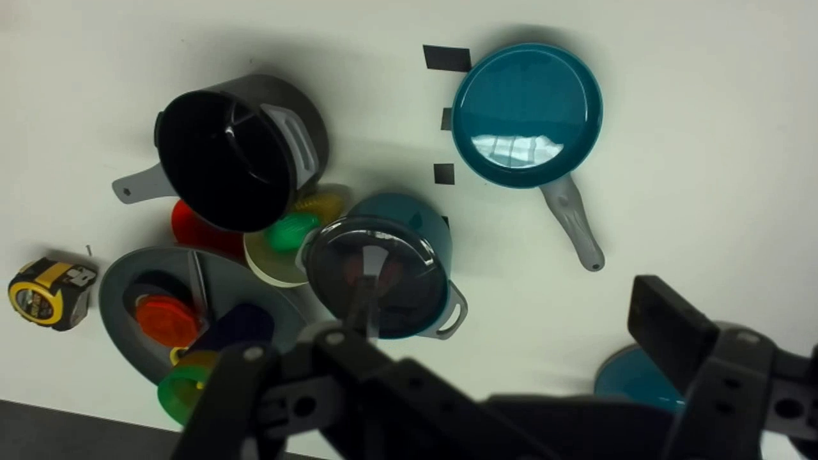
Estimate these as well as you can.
Looking at the black pot at [239, 131], how wide is it? Report lengths in mm. Write numbers in words.
One hundred thirty-two millimetres.
If you measured from the camera, would the grey plate at [234, 288] or the lid at [413, 286] be closer?
The lid.
